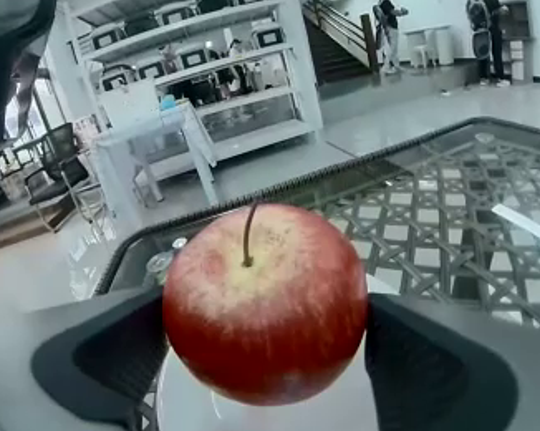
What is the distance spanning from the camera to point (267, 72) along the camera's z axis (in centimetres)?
509.5

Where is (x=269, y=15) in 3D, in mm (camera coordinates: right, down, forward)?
(-5, -2078, 2082)

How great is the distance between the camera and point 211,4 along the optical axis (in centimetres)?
163.4

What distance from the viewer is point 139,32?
164.8cm

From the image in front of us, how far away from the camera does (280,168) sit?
83.96 inches

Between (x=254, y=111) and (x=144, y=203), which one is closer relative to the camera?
(x=144, y=203)

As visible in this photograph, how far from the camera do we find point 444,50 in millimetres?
3344

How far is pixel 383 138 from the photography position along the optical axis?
2.107 meters

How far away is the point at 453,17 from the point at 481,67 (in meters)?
1.290

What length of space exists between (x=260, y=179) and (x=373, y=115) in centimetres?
173.1

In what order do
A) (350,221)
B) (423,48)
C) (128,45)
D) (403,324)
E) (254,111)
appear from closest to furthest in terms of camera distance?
(403,324)
(350,221)
(128,45)
(254,111)
(423,48)

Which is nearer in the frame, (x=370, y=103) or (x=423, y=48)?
(x=370, y=103)

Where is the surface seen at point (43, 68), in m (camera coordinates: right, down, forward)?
(-6.295, -3.701, 4.585)

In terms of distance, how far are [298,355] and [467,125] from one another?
1.505 feet

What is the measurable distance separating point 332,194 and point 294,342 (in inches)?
9.39

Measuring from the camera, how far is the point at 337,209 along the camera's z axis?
283 millimetres

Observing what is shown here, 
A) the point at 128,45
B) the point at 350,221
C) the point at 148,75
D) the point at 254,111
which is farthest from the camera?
the point at 254,111

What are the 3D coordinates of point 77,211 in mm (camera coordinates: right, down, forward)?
(-2286, 36, 2541)

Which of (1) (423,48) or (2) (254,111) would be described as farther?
(1) (423,48)

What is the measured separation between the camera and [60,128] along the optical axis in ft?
6.315

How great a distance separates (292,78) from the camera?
233.4 cm

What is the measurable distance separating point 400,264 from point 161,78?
227.7 centimetres

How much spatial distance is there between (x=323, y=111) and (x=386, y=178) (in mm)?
2803
